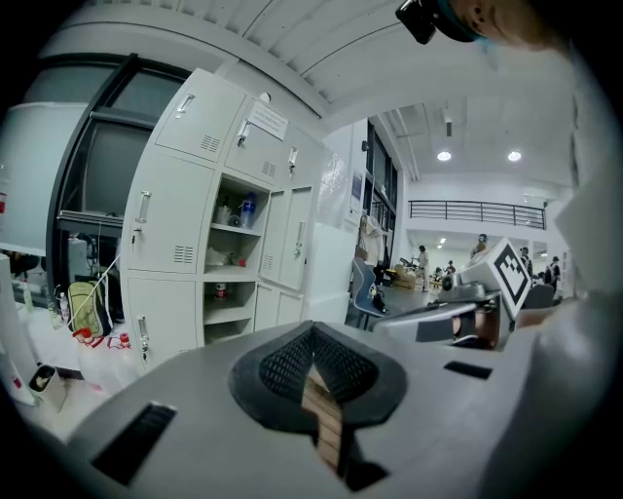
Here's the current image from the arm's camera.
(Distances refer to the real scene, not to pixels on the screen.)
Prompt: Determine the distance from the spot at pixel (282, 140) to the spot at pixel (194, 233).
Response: ~65 centimetres

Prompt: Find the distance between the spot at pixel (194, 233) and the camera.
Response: ~47 centimetres

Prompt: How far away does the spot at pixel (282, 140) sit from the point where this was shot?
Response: ~69 centimetres

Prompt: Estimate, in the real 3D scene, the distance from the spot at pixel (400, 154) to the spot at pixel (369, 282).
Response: ~632 centimetres

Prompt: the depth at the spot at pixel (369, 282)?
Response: ~128 centimetres

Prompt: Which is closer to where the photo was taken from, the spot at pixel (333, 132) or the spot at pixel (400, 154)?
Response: The spot at pixel (333, 132)

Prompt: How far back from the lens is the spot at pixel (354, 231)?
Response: ~230 centimetres

